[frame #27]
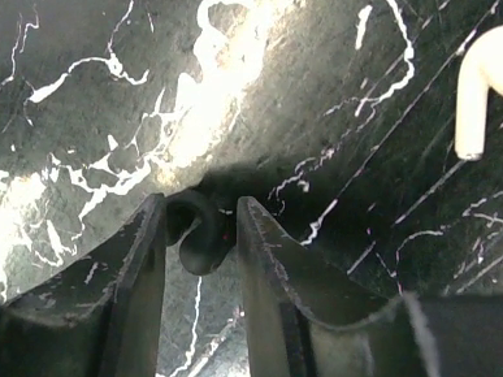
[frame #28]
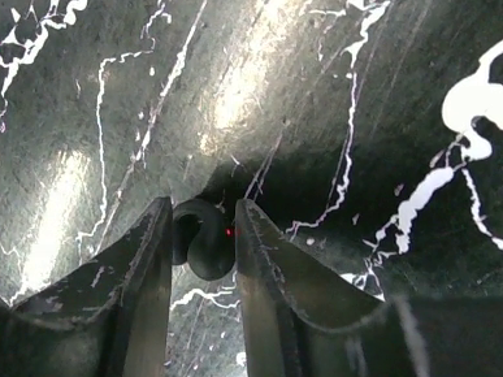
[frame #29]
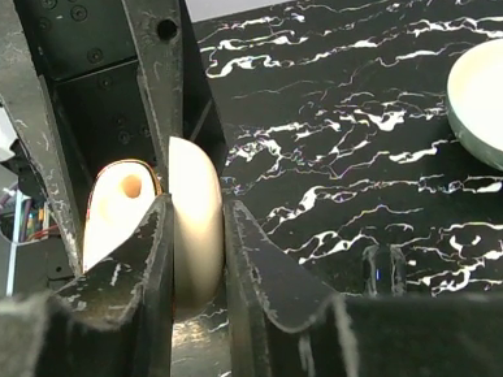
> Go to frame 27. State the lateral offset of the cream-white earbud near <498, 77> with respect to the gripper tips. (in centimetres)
right: 6.5
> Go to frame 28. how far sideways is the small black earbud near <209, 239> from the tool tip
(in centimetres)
right: 0.3
